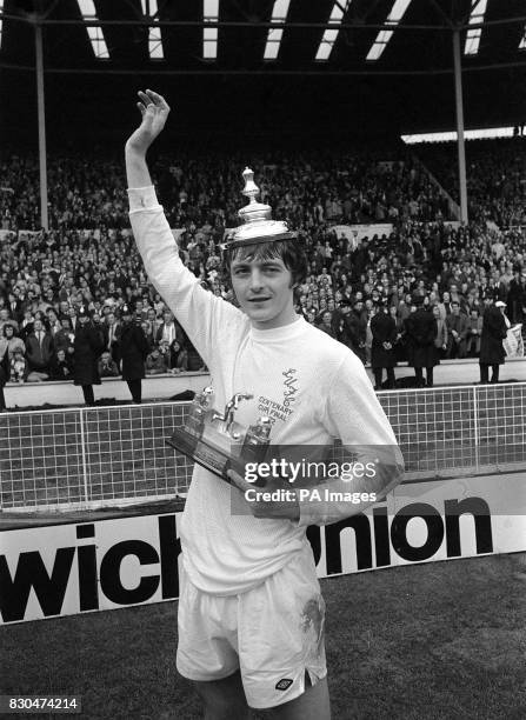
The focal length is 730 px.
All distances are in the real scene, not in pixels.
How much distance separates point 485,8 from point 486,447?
57.7 feet

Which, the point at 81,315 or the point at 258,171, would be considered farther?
the point at 258,171

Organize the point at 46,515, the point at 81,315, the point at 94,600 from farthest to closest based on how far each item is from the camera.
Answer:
the point at 81,315, the point at 46,515, the point at 94,600

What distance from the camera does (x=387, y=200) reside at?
21562mm

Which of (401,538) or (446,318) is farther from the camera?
(446,318)

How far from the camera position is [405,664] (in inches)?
127

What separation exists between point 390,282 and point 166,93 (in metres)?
16.4

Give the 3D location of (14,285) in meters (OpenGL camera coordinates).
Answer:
(-4.31, 1.30, -12.75)

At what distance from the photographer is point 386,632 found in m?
3.54

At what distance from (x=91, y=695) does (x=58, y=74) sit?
2527 cm

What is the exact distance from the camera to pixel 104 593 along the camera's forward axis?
3.46 meters

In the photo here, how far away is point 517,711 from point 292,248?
211cm

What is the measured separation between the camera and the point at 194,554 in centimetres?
187

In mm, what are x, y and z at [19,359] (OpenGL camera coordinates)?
(-3346, 8, -10078)

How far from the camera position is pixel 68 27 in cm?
1972

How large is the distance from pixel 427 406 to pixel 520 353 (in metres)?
8.31

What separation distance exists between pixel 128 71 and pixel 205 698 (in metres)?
21.3

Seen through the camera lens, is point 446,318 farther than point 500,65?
No

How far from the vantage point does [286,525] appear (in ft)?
5.99

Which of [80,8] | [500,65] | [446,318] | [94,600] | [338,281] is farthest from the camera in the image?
[500,65]

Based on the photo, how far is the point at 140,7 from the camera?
57.3ft

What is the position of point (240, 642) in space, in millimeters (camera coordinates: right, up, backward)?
(-54, -678, -1759)

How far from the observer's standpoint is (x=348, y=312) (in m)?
11.1
